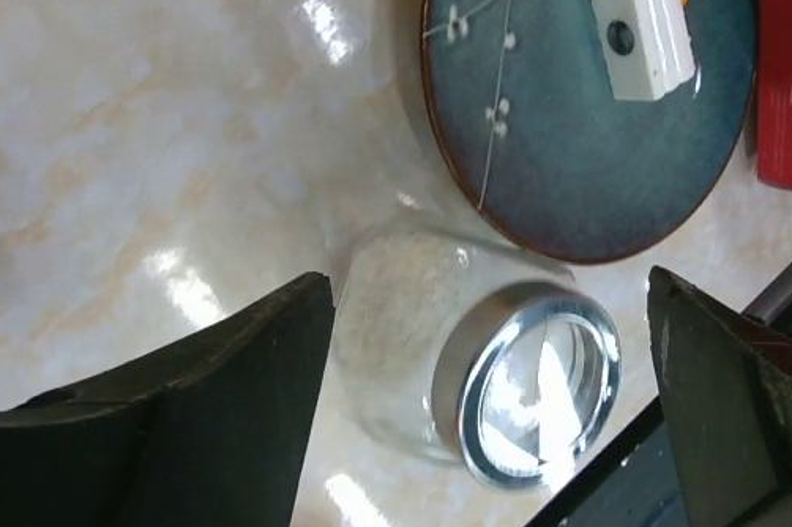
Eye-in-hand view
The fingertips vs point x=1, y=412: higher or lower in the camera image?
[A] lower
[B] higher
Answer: [B]
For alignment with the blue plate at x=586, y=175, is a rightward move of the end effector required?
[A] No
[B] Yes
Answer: [B]
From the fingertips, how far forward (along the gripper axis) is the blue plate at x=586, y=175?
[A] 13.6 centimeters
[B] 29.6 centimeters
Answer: [A]
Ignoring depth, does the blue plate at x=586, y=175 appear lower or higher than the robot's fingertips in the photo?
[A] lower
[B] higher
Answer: [B]
